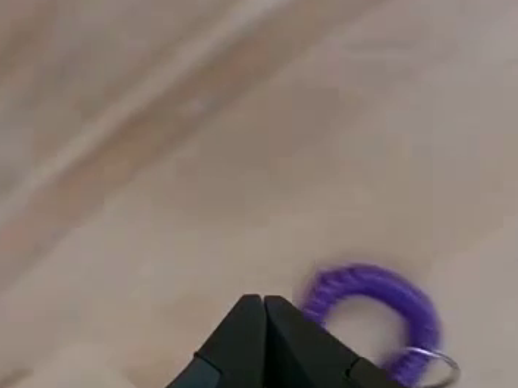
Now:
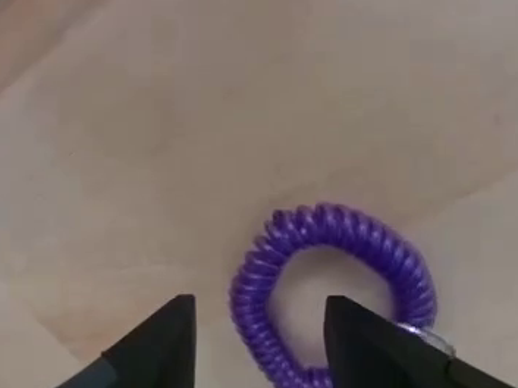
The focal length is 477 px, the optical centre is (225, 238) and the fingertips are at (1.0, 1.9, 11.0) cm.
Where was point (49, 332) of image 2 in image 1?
[130, 384]
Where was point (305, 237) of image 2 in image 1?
[347, 291]
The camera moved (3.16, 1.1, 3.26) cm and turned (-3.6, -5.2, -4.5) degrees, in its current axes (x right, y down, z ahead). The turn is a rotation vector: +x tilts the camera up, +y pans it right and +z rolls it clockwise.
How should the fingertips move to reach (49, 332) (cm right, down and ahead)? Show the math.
Same point in image 1: (130, 384)
Lens distortion: small
Corrected for the turn = (130, 384) rotated by (3.6, 5.2, 4.5) degrees = (166, 344)
Parallax in x = 166 - 49 = 117 px
Pixels from centre = 166 - 225 = -59 px
Depth = (focal length × move right - pixels from centre × move ahead) / parallax = (477 × 3.16 - (-59) × 3.26) / 117 = (1507.32 - (-192.34)) / 117 = 1699.66 / 117 = 14.5 cm
Right of the camera = (x - centre x) × depth / focal length = (49 - 225) × 14.5 / 477 = -5.4 cm
Down from the camera = (y - centre y) × depth / focal length = (332 - 238) × 14.5 / 477 = 2.9 cm
From the fingertips = (right, down, depth) - fingertips = (-5.4, 2.9, 14.5) - (1.0, 1.9, 11.0) = (-6.4, 1.0, 3.5) cm
Between the fingers? no
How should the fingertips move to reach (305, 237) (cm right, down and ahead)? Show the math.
Same point in image 1: (347, 291)
Lens distortion: small
Corrected for the turn = (347, 291) rotated by (3.6, 5.2, 4.5) degrees = (390, 273)
Parallax in x = 390 - 305 = 85 px
Pixels from centre = 390 - 225 = 165 px
Depth = (focal length × move right - pixels from centre × move ahead) / parallax = (477 × 3.16 - 165 × 3.26) / 85 = (1507.32 - 537.9) / 85 = 969.42 / 85 = 11.4 cm
Right of the camera = (x - centre x) × depth / focal length = (305 - 225) × 11.4 / 477 = 1.9 cm
Down from the camera = (y - centre y) × depth / focal length = (237 - 238) × 11.4 / 477 = 0.0 cm
From the fingertips = (right, down, depth) - fingertips = (1.9, 0.0, 11.4) - (1.0, 1.9, 11.0) = (0.9, -1.9, 0.4) cm
Between the fingers? maybe
